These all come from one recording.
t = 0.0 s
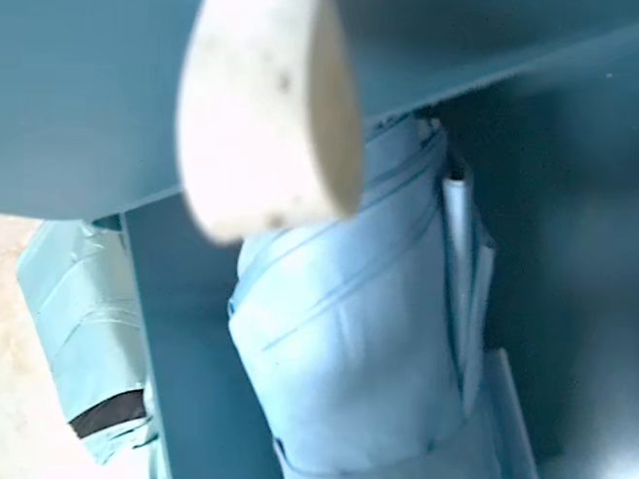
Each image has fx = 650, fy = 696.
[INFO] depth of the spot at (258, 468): 146 mm
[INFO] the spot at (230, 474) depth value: 143 mm
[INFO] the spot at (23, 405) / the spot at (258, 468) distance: 351 mm
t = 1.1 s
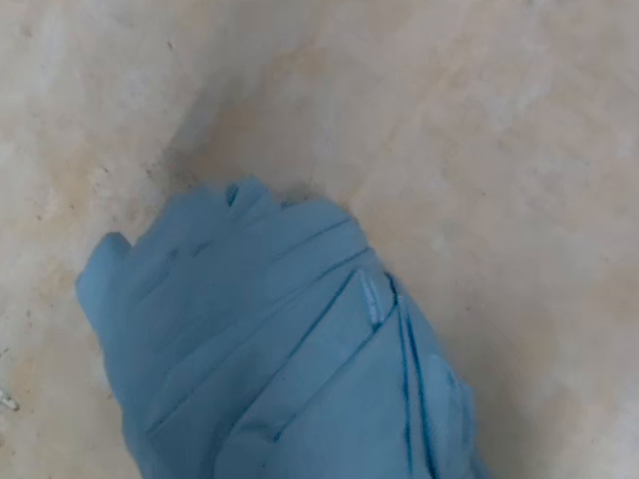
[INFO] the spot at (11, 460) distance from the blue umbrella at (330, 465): 115 mm
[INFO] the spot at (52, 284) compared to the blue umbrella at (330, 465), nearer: the blue umbrella at (330, 465)
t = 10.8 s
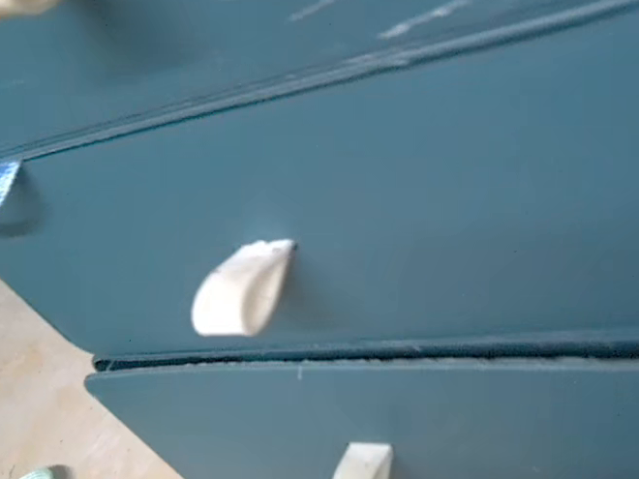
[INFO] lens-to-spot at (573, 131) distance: 109 mm
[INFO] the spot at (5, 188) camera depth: 149 mm
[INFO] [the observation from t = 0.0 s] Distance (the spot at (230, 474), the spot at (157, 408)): 22 mm
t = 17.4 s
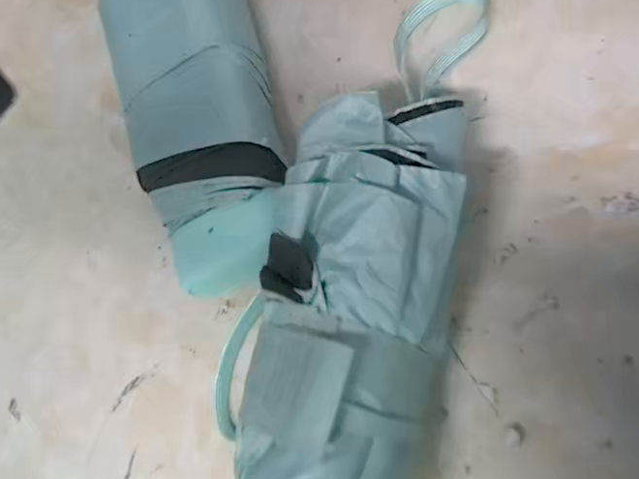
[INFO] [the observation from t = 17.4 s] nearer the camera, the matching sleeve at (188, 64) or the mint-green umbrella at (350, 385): the mint-green umbrella
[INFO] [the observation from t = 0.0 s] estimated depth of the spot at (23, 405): 439 mm
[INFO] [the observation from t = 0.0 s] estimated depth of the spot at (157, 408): 136 mm
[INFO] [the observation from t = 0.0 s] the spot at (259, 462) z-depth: 147 mm
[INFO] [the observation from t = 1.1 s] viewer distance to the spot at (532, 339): 159 mm
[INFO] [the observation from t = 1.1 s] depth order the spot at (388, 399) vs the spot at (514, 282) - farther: the spot at (514, 282)
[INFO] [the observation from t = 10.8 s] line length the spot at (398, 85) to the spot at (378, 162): 17 mm
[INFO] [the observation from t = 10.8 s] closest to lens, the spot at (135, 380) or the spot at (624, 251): the spot at (624, 251)
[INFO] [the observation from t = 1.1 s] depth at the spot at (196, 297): 127 mm
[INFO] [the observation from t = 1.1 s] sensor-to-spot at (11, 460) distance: 185 mm
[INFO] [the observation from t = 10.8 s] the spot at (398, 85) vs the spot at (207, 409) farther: the spot at (207, 409)
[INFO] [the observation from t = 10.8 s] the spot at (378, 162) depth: 123 mm
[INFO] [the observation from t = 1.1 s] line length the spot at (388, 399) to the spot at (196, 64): 109 mm
